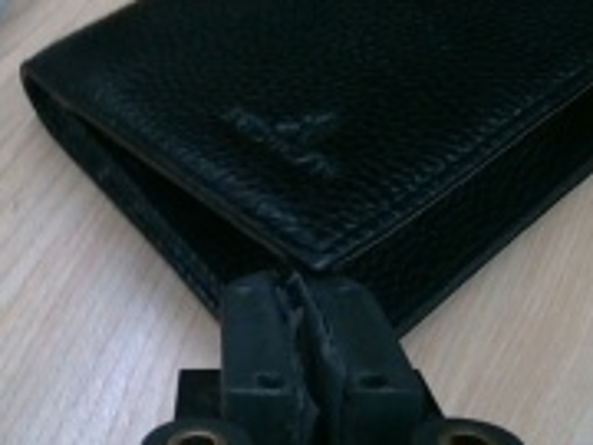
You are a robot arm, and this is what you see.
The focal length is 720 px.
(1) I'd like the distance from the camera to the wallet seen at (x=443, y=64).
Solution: approximately 13.5 cm
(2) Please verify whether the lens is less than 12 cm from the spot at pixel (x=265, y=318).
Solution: yes
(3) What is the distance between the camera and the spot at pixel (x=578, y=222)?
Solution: approximately 17.0 cm
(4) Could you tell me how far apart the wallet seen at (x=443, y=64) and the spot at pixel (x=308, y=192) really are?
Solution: approximately 4.5 cm
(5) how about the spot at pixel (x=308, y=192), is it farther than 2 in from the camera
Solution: yes
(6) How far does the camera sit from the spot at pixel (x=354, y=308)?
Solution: approximately 8.9 cm
